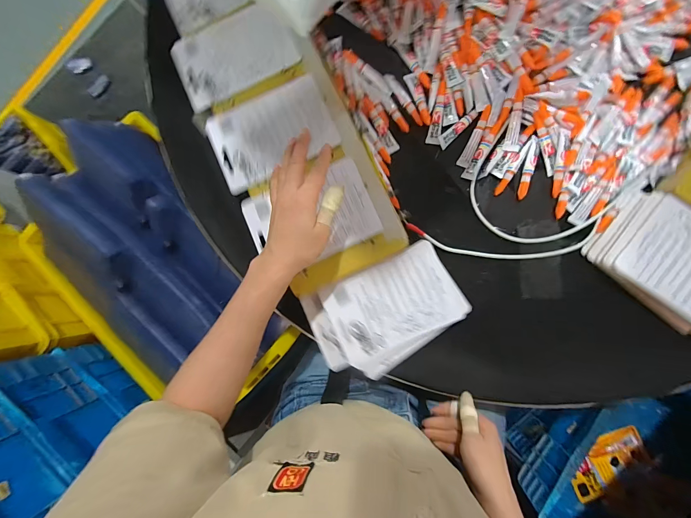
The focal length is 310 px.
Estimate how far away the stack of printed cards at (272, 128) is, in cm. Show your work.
Endpoints: (216, 159), (328, 108)
Actual span: about 16.8 cm
Apparent span = sqrt((328 - 216)^2 + (159 - 108)^2) = 123 px
Distance = focal length * actual span / apparent span = 310 * 16.8 / 123 = 42.3 cm
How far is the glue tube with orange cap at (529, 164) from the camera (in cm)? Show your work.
Endpoints: (538, 138), (519, 200)
Actual span: about 8.8 cm
Apparent span = sqrt((538 - 519)^2 + (200 - 138)^2) = 65 px
Distance = focal length * actual span / apparent span = 310 * 8.8 / 65 = 42.0 cm
